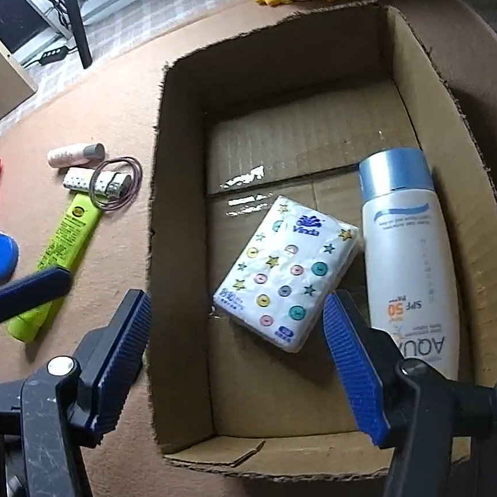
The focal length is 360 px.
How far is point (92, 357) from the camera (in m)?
0.08
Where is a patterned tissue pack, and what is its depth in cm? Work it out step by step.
Location: (287, 277)
Edge pixels: (251, 331), (321, 213)
Apparent size = sqrt((321 - 251)^2 + (331 - 213)^2) = 137 px
Actual size ≈ 7.4 cm
Depth = focal length * actual size / apparent size = 360 * 7.4 / 137 = 19.4 cm
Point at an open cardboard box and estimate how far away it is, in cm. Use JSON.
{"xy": [159, 209], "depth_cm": 20.2}
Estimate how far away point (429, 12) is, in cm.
25.8
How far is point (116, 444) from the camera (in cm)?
20.9
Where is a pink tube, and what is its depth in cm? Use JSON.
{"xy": [76, 154], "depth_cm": 32.6}
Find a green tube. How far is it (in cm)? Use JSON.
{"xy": [65, 255], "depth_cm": 28.2}
